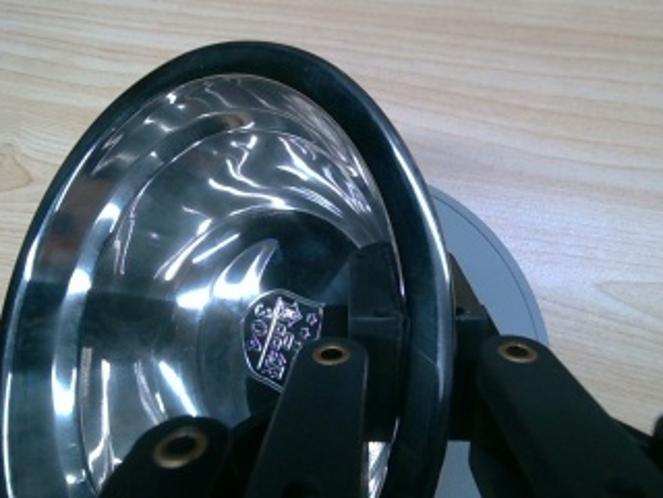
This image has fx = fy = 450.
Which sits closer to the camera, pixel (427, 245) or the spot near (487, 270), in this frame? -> pixel (427, 245)
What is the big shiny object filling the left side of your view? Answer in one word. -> bowl
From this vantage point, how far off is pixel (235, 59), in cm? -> roughly 10.0cm
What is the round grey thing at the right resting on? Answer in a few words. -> a light wooden surface
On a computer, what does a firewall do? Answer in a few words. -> filters network traffic
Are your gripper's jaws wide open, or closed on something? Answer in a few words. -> closed on a rim
